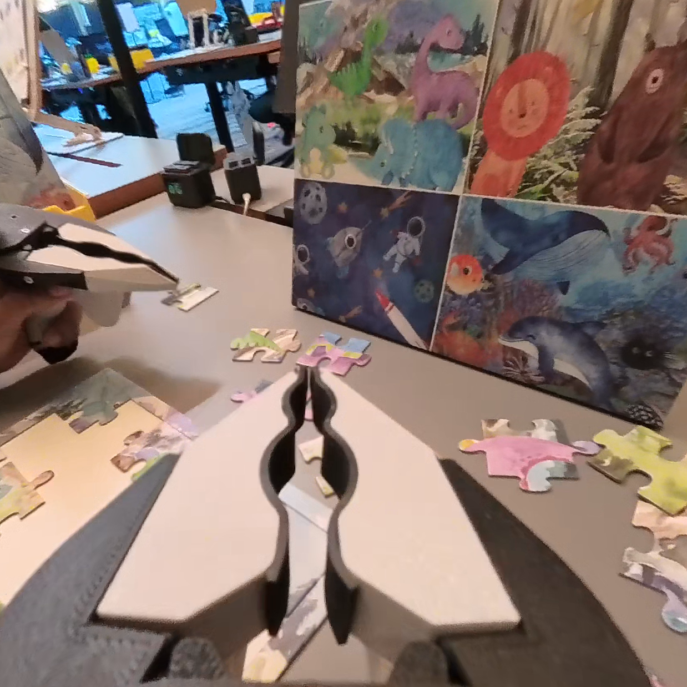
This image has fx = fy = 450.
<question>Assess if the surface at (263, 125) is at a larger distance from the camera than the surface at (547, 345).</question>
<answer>yes</answer>
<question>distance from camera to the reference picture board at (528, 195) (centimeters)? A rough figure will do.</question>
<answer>29 centimeters</answer>
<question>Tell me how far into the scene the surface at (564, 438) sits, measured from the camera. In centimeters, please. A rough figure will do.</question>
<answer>27 centimeters</answer>
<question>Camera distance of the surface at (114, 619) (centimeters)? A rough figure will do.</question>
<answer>6 centimeters</answer>
